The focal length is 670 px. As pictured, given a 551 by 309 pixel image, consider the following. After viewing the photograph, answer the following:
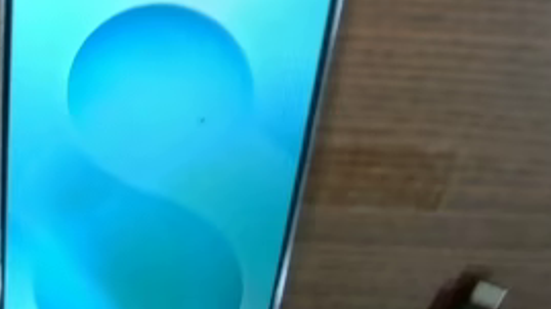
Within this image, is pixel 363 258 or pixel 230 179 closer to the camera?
pixel 230 179

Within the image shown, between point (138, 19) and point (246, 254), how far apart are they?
0.202ft

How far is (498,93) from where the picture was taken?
16.8 centimetres

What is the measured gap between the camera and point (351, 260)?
17.8 cm

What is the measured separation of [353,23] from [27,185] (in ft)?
0.27

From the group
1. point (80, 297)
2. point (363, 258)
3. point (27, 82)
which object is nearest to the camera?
point (27, 82)

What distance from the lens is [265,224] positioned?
15.9cm

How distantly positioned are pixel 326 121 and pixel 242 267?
0.04m

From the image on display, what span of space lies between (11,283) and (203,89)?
68 millimetres

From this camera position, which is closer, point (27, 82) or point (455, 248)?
point (27, 82)

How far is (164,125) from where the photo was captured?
146 mm

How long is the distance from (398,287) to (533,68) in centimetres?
6.4

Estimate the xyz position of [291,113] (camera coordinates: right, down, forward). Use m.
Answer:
(0.003, -0.009, 0.150)

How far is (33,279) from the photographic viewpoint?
155 millimetres

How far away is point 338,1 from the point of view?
143 mm

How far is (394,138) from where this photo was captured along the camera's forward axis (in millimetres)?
168

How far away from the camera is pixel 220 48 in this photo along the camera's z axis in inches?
5.60

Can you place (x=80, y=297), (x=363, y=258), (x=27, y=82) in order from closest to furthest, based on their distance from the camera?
(x=27, y=82), (x=80, y=297), (x=363, y=258)

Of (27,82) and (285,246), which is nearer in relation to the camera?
(27,82)

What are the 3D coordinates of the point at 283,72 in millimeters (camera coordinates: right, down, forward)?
(1, -18, 147)

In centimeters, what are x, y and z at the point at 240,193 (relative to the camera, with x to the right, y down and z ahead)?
(-0.9, 0.9, 15.5)

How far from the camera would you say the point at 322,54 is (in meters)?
0.15

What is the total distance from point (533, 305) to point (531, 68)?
67 mm
